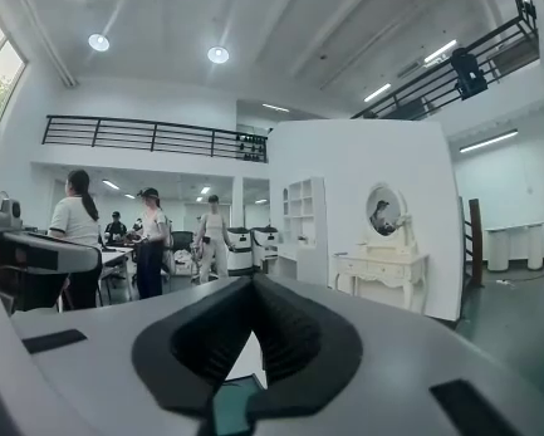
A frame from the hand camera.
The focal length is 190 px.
Input: Check if the surface at (338, 166) is closer to camera than the surface at (250, 263). Yes or no?
Output: Yes
Input: Is the camera closer to the surface at (205, 117) than to the surface at (380, 128)? Yes or no?
Output: No
Input: Along the viewing direction, how far away is the surface at (186, 59)? (Unit: cm)
Output: 398 centimetres
Input: Depth of the surface at (280, 84) from the viewer? (Unit: cm)
Output: 521 centimetres
Input: Guess how far the surface at (191, 19) is from the lens. (Unit: cm)
Output: 273 centimetres
